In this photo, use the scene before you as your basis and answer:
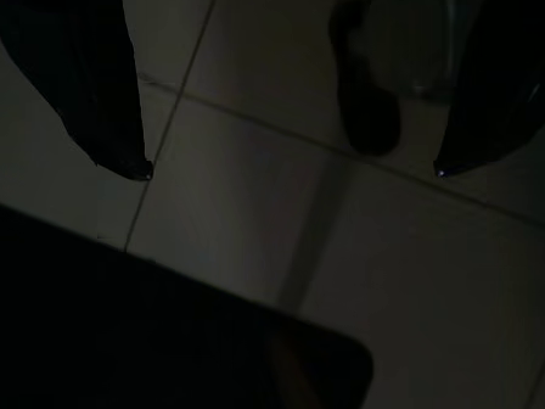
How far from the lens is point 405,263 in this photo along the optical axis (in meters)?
0.65

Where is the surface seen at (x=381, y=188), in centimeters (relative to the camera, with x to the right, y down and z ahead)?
(14.4, -2.1, 64.7)

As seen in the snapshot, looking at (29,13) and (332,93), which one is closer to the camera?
(29,13)

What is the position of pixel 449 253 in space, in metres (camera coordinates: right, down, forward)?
(0.233, 0.065, 0.643)

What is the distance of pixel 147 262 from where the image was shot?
66.2cm

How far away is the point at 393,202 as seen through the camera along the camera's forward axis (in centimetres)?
64.6

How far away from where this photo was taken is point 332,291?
0.65 metres

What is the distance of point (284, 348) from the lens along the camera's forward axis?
2.003 feet

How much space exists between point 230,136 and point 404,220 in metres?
0.26

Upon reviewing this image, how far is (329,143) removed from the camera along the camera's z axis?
2.138 ft

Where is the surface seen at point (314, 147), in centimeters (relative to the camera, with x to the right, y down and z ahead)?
(5.6, -7.5, 65.3)

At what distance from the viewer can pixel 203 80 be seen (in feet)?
2.17

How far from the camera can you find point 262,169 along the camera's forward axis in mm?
658

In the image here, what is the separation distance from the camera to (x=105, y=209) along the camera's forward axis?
0.67 metres

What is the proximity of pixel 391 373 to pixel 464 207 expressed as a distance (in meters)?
0.24

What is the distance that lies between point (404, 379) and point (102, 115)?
0.66 meters

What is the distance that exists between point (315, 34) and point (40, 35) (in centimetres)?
62.3

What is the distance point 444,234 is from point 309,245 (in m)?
0.18

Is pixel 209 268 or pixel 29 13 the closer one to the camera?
pixel 29 13

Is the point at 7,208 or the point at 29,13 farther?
the point at 7,208

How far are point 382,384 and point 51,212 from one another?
52.0 cm
